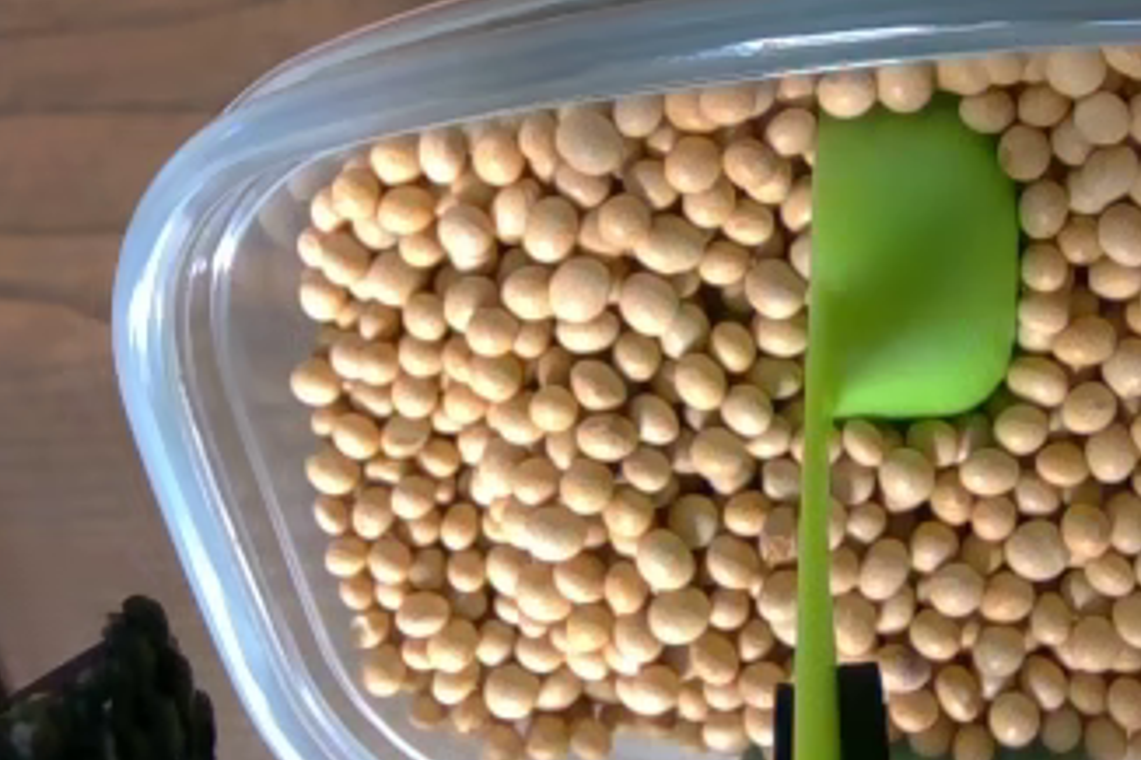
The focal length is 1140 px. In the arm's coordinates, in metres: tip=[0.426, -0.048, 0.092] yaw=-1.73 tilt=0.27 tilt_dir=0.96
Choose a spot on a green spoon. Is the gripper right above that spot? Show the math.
Green spoon: pixel (918, 239)
Where the gripper would land: (826, 428)
Offset right in the image ~ 0.010 m
Offset up in the image ~ 0.026 m
Image right, in the arm's axes = (cos(yaw), sin(yaw)) = (cos(-1.73), sin(-1.73)) = (-0.159, -0.987)
Image up, in the arm's axes = (-sin(yaw), cos(yaw)) = (0.987, -0.159)
Move = offset right * image right + offset up * image up = 0.010 * (-0.159, -0.987) + 0.026 * (0.987, -0.159) = (0.024, -0.014) m
New position = tip + move = (0.426, -0.048) + (0.024, -0.014) = (0.450, -0.062) m
Length of the move = sqrt(0.024**2 + (-0.014)**2) = 0.028 m
Lined up (within 0.02 m)? 0.028 >= 0.02, so no
